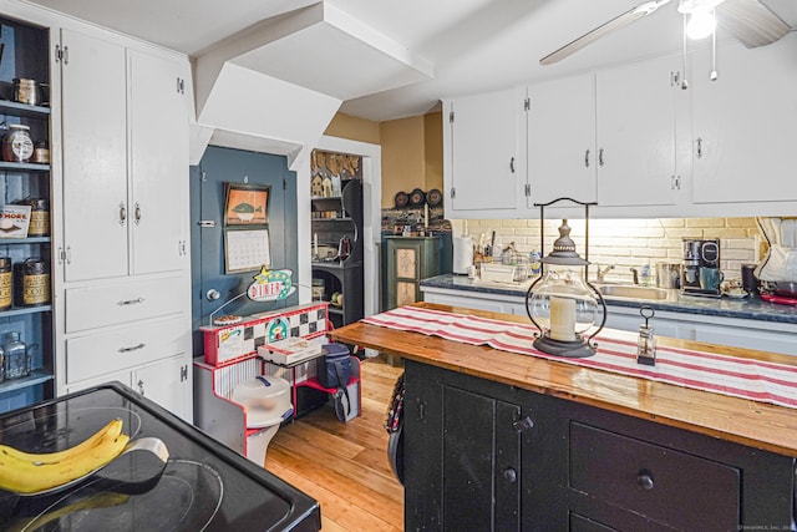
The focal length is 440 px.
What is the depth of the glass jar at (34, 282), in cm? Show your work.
Opposite edges: (31, 258), (31, 306)
Actual span ~ 23.1 cm
Span in the image = 306 - 258 = 48 px
Distance = focal length * actual span / span in the image = 440 * 23.1 / 48 = 211.8 cm
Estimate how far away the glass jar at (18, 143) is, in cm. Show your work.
Opposite edges: (18, 124), (18, 162)
Actual span ~ 17.7 cm
Span in the image = 162 - 124 = 38 px
Distance = focal length * actual span / span in the image = 440 * 17.7 / 38 = 204.9 cm
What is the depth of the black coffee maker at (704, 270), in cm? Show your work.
Opposite edges: (702, 238), (702, 295)
Actual span ~ 35.5 cm
Span in the image = 295 - 238 = 57 px
Distance = focal length * actual span / span in the image = 440 * 35.5 / 57 = 274.0 cm
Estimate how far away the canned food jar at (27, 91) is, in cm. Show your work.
Opposite edges: (27, 78), (27, 105)
Actual span ~ 12.3 cm
Span in the image = 105 - 78 = 27 px
Distance = focal length * actual span / span in the image = 440 * 12.3 / 27 = 200.4 cm
